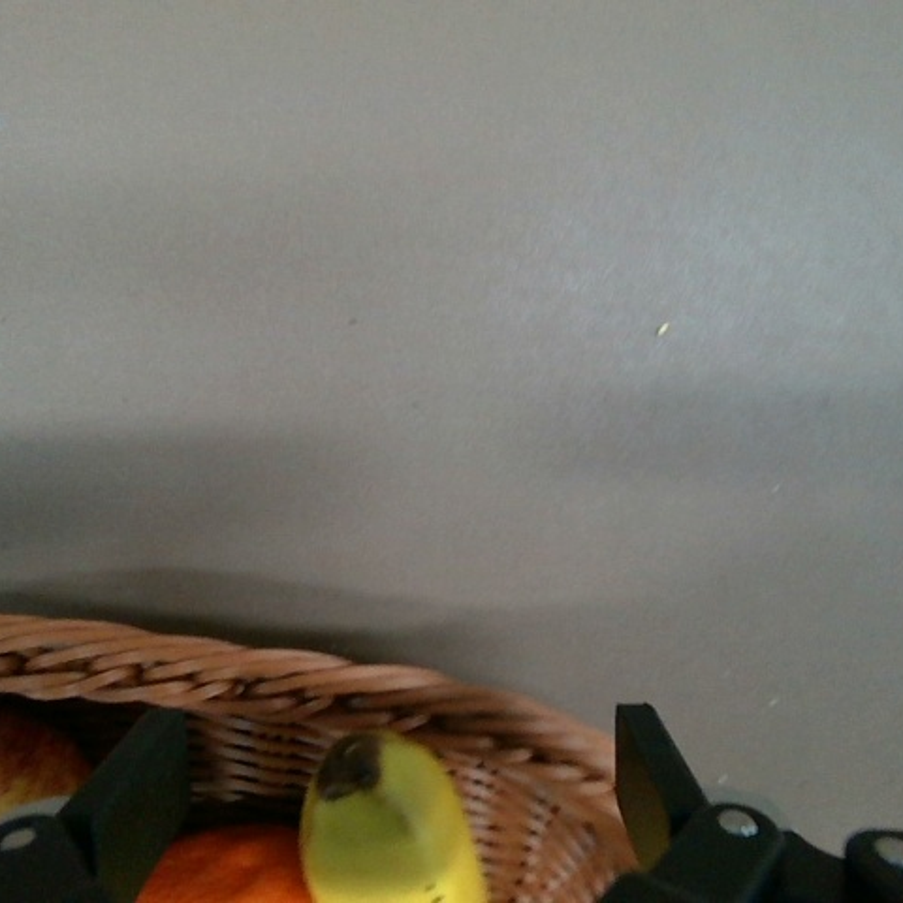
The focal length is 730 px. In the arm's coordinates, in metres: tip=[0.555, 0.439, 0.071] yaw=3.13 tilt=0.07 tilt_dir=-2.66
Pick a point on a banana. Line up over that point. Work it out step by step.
Banana: at (392, 828)
Spot straight below the gripper: (402, 719)
Error right in the image: about -0.002 m
Error up in the image: about -0.012 m
Image right, in the arm's axes = (cos(yaw), sin(yaw)) = (cos(3.13), sin(3.13)) = (-1.000, 0.012)
Image up, in the arm's axes = (-sin(yaw), cos(yaw)) = (-0.012, -1.000)
Move = error right * image right + error up * image up = -0.002 * (-1.000, 0.012) + (-0.012) * (-0.012, -1.000) = (0.002, 0.012) m
Target = tip + move = (0.555, 0.439) + (0.002, 0.012) = (0.557, 0.451) m
Length of the move = sqrt(0.002^2 + 0.012^2) = 0.012 m
Lined up already (within 0.02 m)? 0.012 < 0.02, so yes
